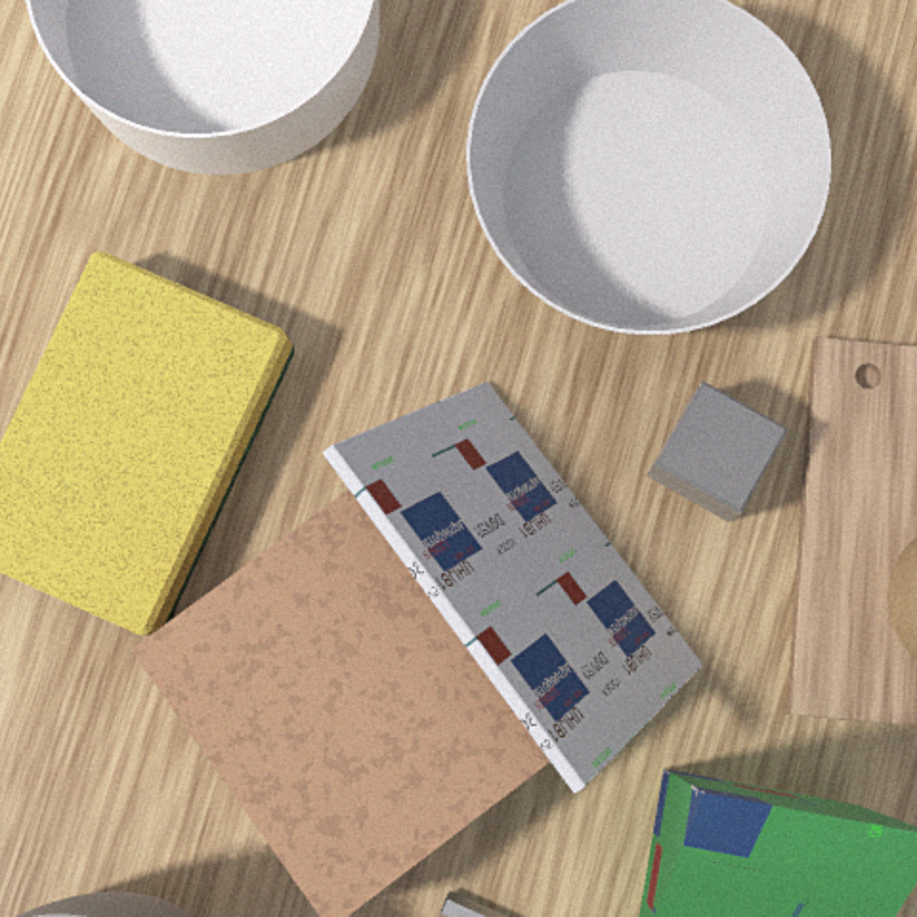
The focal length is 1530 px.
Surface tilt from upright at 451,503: 35°
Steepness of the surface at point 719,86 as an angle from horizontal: 73°
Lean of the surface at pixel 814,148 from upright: 13°
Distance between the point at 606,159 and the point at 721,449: 4 inches
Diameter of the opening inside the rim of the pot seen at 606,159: 4 inches
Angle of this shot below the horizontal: 82°
